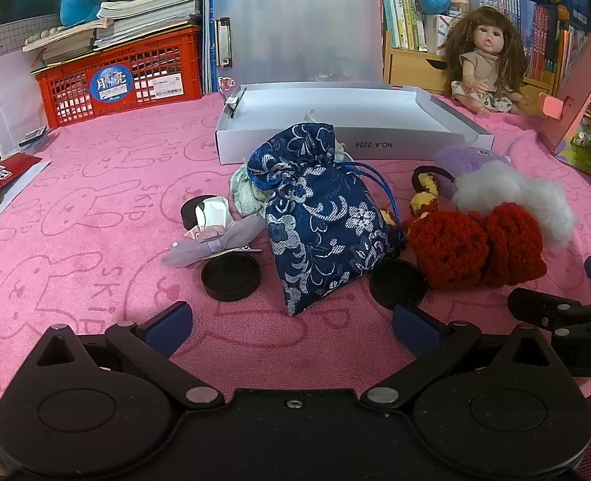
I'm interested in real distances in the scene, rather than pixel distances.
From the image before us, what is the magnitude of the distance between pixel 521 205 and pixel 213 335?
190 millimetres

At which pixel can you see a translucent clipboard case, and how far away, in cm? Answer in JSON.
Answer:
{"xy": [300, 36], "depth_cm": 48.3}

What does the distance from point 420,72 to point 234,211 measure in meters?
0.542

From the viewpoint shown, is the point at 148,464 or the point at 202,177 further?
the point at 202,177

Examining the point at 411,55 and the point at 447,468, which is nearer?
the point at 447,468

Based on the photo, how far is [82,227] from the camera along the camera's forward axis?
0.705ft

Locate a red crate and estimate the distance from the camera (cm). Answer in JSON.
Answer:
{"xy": [122, 78], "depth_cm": 47.2}

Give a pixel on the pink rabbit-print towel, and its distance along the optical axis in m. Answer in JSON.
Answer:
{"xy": [89, 227], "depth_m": 0.215}

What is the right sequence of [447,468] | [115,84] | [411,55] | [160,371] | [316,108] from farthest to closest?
[411,55]
[115,84]
[316,108]
[160,371]
[447,468]

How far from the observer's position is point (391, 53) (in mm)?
518

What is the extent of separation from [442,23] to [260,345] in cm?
68.1

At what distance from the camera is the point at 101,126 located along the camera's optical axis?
0.444 metres

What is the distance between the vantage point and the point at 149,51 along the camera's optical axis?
0.445 meters

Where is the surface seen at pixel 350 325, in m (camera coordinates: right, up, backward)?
(0.028, -0.043, -0.151)

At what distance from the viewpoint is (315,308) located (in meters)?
0.159

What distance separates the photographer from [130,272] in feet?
0.582

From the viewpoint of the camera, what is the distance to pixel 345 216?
15.9 centimetres

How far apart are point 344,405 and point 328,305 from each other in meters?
0.103

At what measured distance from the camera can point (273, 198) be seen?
15.9 centimetres

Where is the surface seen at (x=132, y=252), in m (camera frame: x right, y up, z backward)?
(-0.113, -0.009, -0.192)

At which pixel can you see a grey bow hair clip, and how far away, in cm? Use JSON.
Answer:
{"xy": [213, 245], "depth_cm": 17.4}

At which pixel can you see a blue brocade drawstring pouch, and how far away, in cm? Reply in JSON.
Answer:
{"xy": [325, 218], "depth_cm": 15.5}
